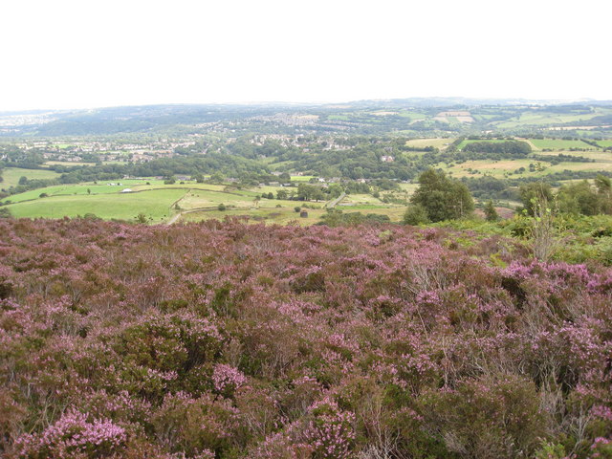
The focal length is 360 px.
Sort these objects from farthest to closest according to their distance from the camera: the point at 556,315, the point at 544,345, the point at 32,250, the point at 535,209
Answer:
the point at 32,250
the point at 535,209
the point at 556,315
the point at 544,345

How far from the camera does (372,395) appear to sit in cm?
348

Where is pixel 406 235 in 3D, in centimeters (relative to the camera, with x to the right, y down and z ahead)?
(351, 22, 1238)

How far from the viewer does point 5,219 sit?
54.2 feet

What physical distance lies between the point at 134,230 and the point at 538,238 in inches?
511

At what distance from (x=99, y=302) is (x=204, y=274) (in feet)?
6.73

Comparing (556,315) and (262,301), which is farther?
(262,301)

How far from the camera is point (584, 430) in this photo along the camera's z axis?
2838 mm

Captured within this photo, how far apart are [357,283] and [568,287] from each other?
349 centimetres

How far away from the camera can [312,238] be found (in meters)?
11.7

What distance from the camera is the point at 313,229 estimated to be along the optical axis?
1458cm

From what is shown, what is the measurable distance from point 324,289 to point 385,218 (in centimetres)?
4805

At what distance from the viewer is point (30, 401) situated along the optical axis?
3.64m

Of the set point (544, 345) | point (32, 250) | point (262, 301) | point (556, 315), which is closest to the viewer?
point (544, 345)

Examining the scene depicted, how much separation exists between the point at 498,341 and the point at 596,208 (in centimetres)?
3488

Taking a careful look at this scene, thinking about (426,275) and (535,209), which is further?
(535,209)

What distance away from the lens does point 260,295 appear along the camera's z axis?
6.15 meters

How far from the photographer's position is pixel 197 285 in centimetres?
645

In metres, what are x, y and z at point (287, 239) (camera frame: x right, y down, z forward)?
(-0.64, 0.34, 12.19)

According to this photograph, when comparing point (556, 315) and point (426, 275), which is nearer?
point (556, 315)

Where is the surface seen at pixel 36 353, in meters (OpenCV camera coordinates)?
(-3.21, 1.48, 4.24)

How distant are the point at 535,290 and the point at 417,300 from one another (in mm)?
1744

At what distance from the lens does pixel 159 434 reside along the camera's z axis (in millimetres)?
3275
